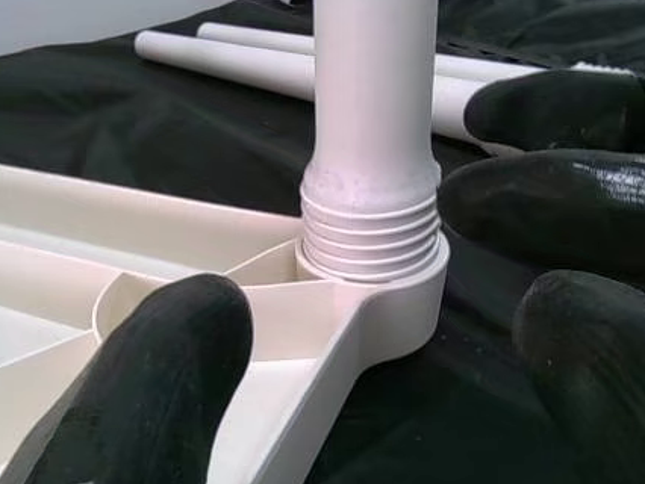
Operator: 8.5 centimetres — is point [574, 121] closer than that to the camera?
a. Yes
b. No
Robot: b
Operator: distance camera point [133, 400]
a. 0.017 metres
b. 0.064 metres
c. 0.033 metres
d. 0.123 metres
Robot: b
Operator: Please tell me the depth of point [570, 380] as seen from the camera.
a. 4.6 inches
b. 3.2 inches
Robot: b
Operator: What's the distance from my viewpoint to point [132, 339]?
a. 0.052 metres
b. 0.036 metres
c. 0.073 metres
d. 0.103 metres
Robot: c
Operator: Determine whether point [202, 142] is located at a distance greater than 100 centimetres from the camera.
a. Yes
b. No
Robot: b
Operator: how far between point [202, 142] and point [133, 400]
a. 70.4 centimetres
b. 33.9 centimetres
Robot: b
